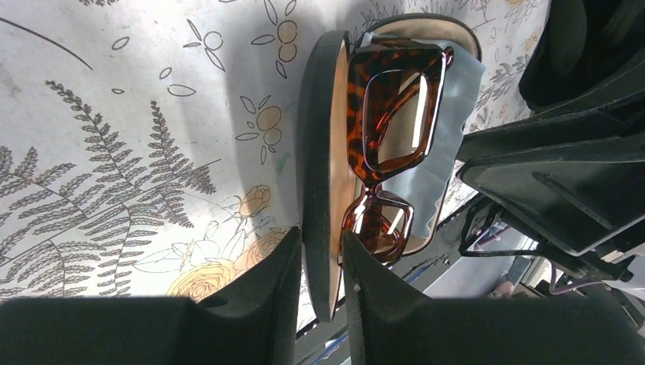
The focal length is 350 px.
[request] Tell me if pixel x=91, y=213 is farther away than pixel x=426, y=269. (Y/N)
[reply] N.
[request] Less than 0.08 meters from the camera: is that where pixel x=164, y=272 is? (Y/N)
[reply] N.
[request] When you look at this photo, can you tell me which of the two, pixel x=2, y=242 or pixel x=619, y=57, is positioned farther away from the camera that took it?
[reply] The farther one is pixel x=619, y=57.
[request] Determine the distance from pixel x=619, y=57 to pixel x=426, y=269. Answer in meters.
[reply] Approximately 0.284 meters.
